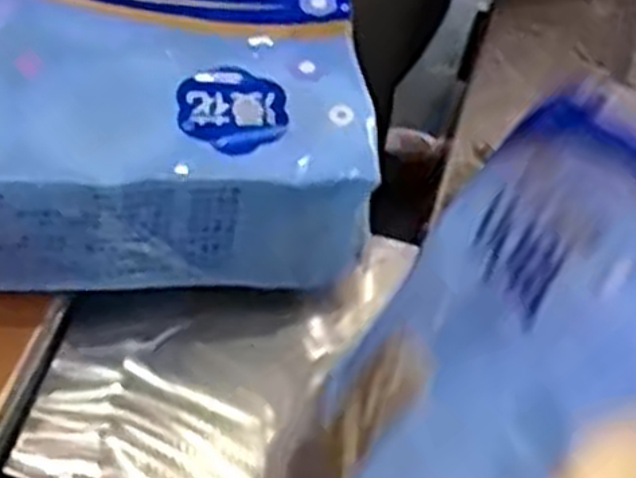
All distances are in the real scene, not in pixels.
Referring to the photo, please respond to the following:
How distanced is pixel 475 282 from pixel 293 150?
0.140 m

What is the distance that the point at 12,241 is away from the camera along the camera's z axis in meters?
0.556

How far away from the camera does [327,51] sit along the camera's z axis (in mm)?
611

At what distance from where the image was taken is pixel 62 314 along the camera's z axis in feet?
2.006

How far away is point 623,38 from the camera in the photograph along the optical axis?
905 millimetres

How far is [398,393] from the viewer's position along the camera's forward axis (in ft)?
1.564

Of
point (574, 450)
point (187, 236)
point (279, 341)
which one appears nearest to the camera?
point (574, 450)

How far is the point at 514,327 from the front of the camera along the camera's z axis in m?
0.427

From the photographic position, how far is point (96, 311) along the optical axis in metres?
0.616

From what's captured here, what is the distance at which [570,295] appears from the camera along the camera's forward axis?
0.406m

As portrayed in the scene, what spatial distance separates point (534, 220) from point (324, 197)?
144 millimetres

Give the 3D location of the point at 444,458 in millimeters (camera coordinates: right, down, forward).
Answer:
(48, 86, 414)

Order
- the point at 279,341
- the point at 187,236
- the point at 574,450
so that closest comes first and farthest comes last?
the point at 574,450 → the point at 187,236 → the point at 279,341

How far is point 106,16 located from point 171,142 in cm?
9.8

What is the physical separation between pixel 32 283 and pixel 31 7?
15.7 cm

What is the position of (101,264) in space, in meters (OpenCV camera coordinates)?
(-0.126, 0.014, 0.589)

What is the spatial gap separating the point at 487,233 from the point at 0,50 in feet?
0.894

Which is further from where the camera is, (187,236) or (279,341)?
(279,341)

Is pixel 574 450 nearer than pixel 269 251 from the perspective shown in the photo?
Yes

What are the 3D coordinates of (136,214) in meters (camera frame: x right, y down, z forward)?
(-0.099, -0.014, 0.556)

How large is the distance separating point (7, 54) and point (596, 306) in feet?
1.092

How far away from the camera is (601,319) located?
0.380 meters
